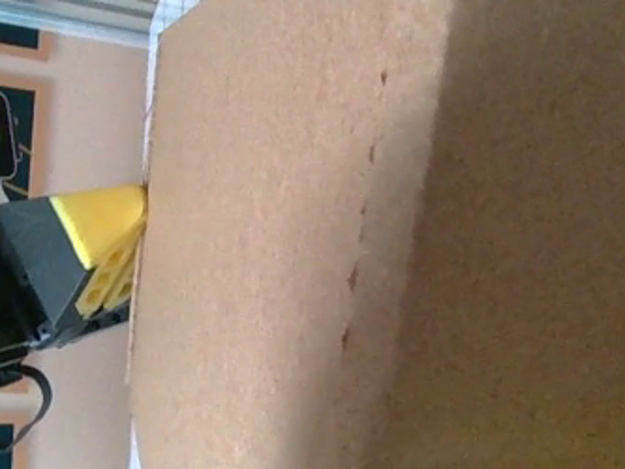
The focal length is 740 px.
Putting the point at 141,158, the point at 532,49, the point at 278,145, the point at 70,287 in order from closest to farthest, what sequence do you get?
the point at 532,49, the point at 278,145, the point at 70,287, the point at 141,158

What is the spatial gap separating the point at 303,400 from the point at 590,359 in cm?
3.5

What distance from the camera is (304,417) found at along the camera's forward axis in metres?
0.09

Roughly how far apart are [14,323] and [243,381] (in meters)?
0.25

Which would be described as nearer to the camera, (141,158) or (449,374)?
(449,374)

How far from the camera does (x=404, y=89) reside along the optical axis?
0.233 ft

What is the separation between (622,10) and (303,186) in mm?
45

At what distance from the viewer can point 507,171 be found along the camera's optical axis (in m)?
0.07

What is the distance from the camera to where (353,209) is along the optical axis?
0.08 m

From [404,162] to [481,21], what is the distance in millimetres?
14

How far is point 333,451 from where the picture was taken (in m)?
0.08

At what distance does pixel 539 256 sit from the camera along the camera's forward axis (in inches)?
2.89

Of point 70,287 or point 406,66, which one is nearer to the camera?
point 406,66

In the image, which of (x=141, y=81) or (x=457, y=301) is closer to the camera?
(x=457, y=301)

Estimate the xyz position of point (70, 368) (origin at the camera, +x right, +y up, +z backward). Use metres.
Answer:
(-0.251, -0.140, -0.774)

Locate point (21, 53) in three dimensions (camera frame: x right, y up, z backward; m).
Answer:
(-0.305, 0.188, -0.822)

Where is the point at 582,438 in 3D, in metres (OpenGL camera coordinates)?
(0.030, -0.022, -0.078)

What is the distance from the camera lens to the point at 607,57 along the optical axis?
0.07 meters

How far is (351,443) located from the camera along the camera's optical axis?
0.07m

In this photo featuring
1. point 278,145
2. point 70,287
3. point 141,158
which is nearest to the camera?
point 278,145

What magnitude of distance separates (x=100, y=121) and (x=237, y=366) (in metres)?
0.75

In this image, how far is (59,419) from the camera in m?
0.76
